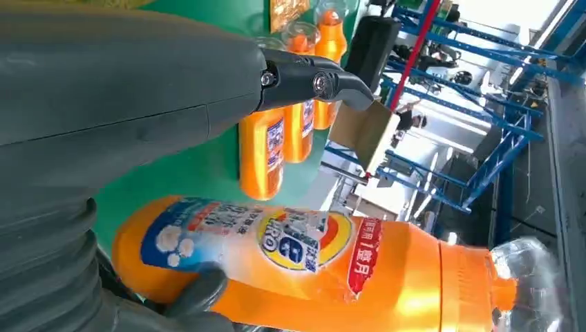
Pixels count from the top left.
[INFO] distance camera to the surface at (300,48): 46.5 cm
